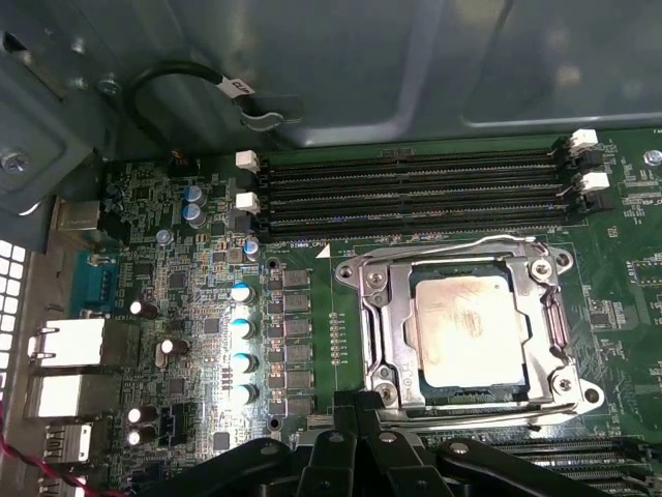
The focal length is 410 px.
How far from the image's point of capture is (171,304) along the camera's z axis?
0.588 feet

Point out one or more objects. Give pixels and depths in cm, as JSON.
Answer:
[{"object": "cpu cover", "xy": [389, 310], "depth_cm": 16.9}]

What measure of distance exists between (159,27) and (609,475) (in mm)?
224

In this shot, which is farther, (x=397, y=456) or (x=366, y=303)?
(x=366, y=303)

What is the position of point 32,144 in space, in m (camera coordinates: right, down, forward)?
(-0.093, -0.034, 0.127)

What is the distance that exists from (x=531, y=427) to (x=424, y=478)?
0.10 m

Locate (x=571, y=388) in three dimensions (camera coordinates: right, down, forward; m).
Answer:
(0.094, 0.052, 0.157)

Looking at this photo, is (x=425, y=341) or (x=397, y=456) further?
(x=425, y=341)

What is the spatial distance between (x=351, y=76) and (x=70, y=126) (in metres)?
0.10

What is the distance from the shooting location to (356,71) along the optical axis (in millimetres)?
157

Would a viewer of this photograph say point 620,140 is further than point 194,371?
Yes

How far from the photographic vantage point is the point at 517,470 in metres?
0.10

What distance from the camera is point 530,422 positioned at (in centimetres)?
15.9

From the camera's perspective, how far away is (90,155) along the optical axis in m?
0.15

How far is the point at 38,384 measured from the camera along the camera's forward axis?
0.474 ft

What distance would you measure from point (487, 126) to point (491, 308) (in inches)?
3.34

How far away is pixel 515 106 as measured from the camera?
177mm

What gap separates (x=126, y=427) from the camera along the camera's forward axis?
16.4 centimetres
